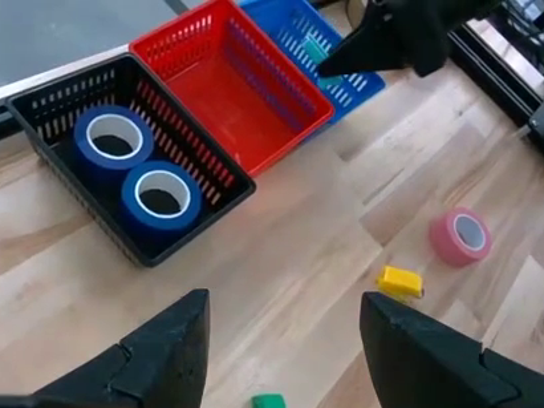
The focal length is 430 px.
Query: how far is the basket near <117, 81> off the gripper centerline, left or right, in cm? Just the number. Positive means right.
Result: -12
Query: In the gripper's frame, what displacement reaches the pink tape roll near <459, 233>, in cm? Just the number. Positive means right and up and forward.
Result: [21, -9, 34]
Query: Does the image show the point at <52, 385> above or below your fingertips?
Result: below
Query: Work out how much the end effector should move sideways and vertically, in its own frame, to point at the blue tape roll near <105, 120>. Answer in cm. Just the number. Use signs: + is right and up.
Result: [-13, 3]
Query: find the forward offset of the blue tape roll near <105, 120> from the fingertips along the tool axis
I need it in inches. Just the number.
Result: 10
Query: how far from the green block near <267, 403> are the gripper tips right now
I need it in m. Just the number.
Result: 0.22
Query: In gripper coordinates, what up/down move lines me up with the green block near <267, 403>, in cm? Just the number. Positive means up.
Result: -15
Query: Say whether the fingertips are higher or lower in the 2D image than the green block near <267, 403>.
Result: higher
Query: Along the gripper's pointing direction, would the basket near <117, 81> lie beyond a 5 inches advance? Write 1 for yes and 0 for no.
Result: 1
